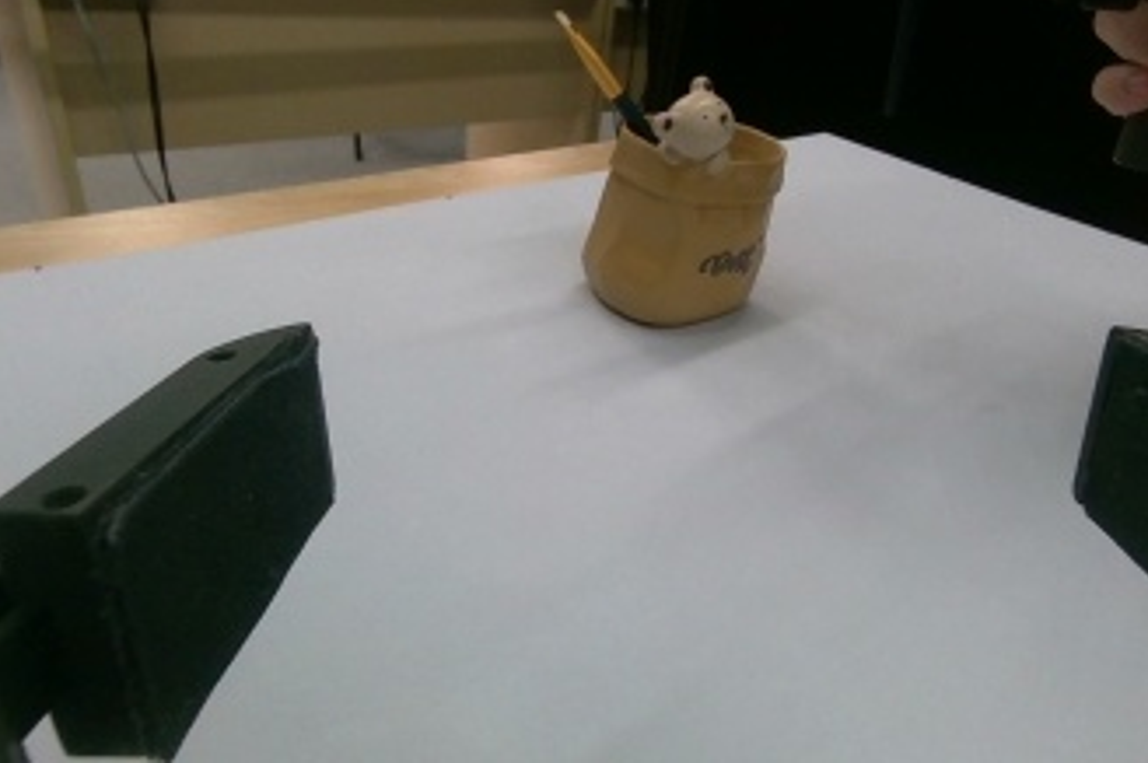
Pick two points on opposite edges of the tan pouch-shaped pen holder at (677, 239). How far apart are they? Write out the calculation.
Physical size ≈ 7.5 cm
Opposite edges: (604, 196), (764, 246)
Apparent size = sqrt((764 - 604)^2 + (246 - 196)^2) = 168 px
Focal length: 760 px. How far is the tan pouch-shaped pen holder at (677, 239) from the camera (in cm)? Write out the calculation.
Depth = focal length * physical size / apparent size = 760 * 7.5 / 168 = 33.9 cm
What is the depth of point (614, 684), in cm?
18.7
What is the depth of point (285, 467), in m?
0.082
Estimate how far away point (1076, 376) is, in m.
0.357
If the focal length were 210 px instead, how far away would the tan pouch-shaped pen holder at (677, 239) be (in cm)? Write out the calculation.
Depth = focal length * physical size / apparent size = 210 * 7.5 / 168 = 9.4 cm
